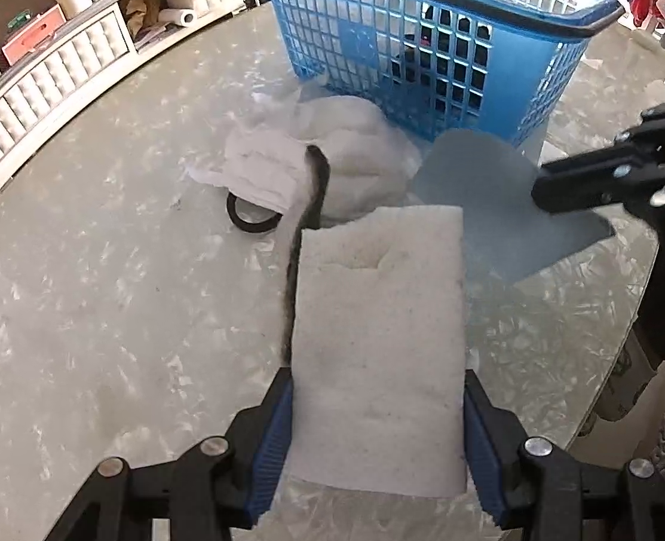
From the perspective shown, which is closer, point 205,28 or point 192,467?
point 192,467

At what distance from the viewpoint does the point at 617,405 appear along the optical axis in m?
0.368

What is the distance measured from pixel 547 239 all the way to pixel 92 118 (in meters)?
0.493

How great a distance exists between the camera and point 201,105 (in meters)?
0.327

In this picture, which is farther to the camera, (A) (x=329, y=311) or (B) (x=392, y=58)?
(B) (x=392, y=58)

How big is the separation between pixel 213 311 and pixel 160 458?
0.095 meters

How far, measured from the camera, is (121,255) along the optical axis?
0.807 ft

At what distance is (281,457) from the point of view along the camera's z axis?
0.307 feet

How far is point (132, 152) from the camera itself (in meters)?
0.306

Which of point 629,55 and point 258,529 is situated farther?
point 629,55

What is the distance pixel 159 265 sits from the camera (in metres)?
0.237

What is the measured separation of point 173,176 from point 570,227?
28.6cm

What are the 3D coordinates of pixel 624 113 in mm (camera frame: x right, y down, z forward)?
(312, -178, 277)

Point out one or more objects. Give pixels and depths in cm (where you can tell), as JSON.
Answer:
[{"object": "blue basket", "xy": [428, 59], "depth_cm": 18.9}, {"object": "black ring", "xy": [249, 217]}, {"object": "round marbled table", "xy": [88, 310], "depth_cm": 22.7}]

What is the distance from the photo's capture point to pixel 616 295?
18.8 cm

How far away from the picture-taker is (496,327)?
19.0cm

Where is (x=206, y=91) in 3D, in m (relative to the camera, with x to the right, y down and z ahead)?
(-0.138, -0.190, 0.341)

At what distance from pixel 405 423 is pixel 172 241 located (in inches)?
8.26
